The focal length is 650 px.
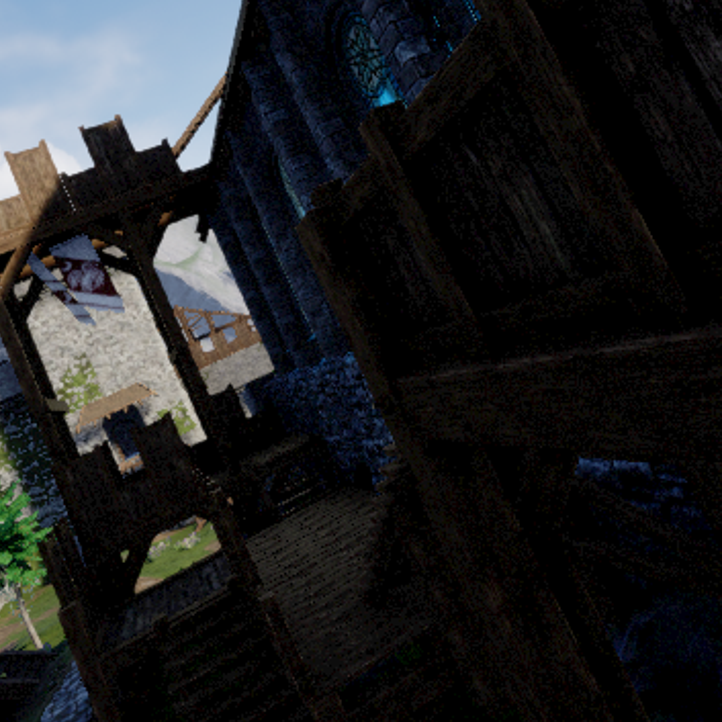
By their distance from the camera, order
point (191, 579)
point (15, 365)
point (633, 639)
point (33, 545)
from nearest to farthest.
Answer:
point (633, 639)
point (191, 579)
point (15, 365)
point (33, 545)

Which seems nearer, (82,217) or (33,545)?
(82,217)

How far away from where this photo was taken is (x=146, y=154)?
16966mm

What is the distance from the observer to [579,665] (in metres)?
3.74

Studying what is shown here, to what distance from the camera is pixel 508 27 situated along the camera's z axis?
5.78ft

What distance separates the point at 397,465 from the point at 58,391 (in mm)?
47335

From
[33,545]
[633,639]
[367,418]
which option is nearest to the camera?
[633,639]

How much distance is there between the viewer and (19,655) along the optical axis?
26926 mm

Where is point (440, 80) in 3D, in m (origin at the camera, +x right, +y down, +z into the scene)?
(0.27, -0.97, 2.19)

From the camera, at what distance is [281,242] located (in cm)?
1470

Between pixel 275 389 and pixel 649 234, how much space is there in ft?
65.5

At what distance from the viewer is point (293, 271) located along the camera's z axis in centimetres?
1473

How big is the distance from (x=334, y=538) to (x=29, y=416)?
44132mm

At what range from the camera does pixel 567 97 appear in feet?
5.61

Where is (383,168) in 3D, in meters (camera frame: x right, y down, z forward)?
(0.09, -0.83, 2.75)

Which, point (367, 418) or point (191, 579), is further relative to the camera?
point (191, 579)

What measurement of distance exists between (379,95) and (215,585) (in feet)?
31.7

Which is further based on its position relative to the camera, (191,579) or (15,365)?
(15,365)

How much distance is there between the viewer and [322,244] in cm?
351

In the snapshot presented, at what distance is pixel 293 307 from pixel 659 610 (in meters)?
12.3

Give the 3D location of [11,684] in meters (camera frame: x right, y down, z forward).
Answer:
(-12.77, 11.53, 24.16)

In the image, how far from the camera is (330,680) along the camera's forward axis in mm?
7603

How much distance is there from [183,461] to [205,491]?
7.34 meters
